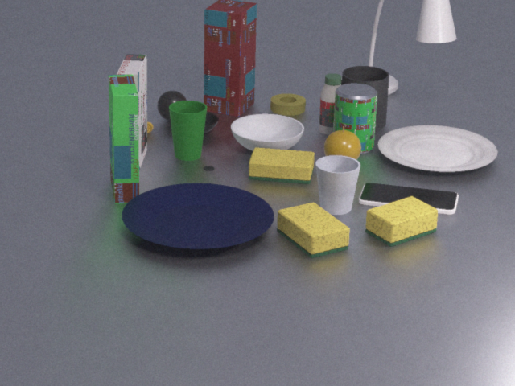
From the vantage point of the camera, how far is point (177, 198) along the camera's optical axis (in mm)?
2317

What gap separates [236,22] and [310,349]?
86.9cm

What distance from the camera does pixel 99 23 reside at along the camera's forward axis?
3.164 m

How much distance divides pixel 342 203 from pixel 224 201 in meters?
0.192

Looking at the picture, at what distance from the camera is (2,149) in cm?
250.7

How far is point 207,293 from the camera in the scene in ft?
6.722

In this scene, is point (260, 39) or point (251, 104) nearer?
point (251, 104)

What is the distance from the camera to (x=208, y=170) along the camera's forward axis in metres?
2.443

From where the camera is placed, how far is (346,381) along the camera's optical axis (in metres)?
1.845

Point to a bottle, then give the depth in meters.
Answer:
(328, 103), 2.582 meters

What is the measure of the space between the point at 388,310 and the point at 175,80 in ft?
3.215

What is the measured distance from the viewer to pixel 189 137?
2459mm

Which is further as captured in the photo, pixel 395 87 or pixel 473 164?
pixel 395 87

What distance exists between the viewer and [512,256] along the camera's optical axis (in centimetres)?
217.9

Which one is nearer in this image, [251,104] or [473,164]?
[473,164]

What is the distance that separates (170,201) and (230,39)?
0.438m

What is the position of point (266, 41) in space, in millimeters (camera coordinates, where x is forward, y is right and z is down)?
(3081, 20, -328)

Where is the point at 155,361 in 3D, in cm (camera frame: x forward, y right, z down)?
(187.8, -13.4, 22.2)
